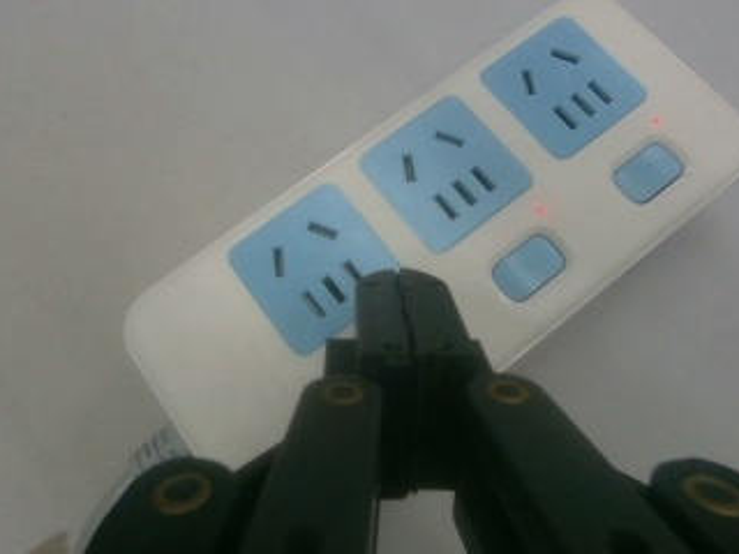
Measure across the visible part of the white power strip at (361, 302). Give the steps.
Physical size ≈ 16.3 cm
Opposite edges: (181, 429), (692, 72)
Apparent size = √((692 − 181)² + (429 − 72)²) = 623 px
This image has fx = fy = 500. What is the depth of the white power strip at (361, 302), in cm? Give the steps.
Depth = focal length × physical size / apparent size = 500 × 16.3 / 623 = 13.1 cm
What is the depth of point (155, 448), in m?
0.124
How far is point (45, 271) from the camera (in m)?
0.158
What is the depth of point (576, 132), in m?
0.133
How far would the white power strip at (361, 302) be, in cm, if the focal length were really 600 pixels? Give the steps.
Depth = focal length × physical size / apparent size = 600 × 16.3 / 623 = 15.7 cm
